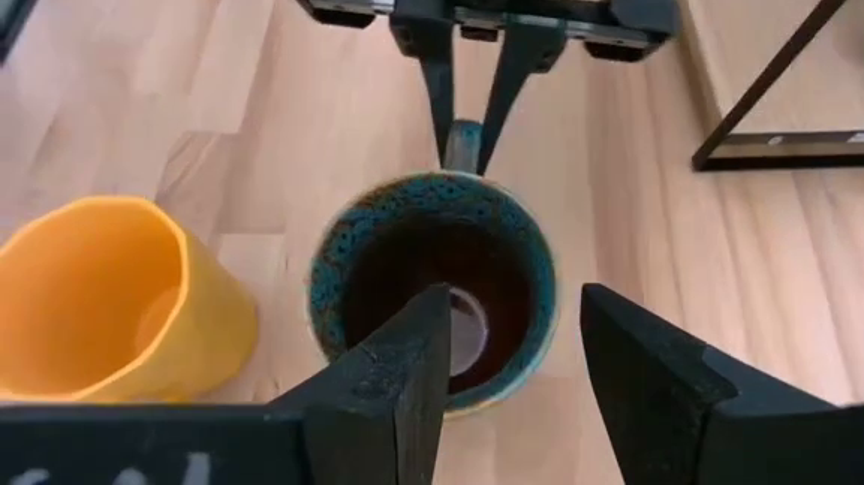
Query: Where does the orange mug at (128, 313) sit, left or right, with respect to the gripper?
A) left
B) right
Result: A
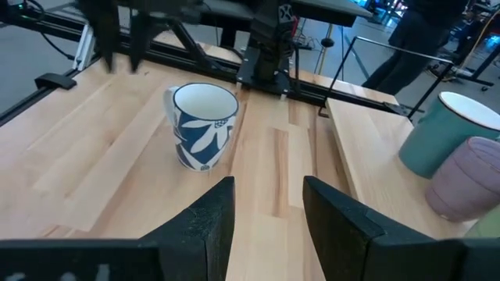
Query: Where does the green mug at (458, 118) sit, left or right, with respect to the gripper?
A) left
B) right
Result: B
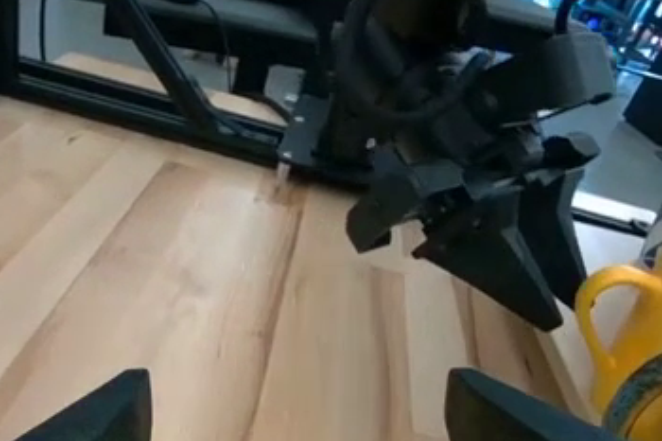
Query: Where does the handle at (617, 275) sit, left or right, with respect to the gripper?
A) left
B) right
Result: B
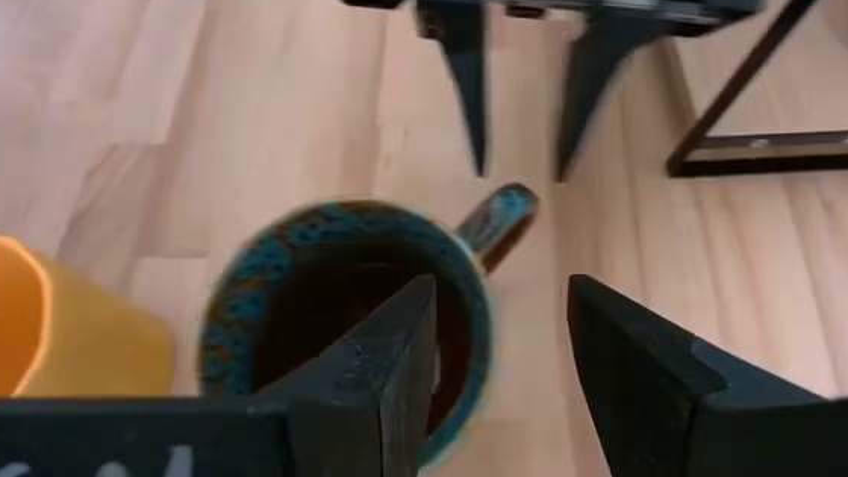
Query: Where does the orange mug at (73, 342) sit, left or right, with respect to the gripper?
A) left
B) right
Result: A
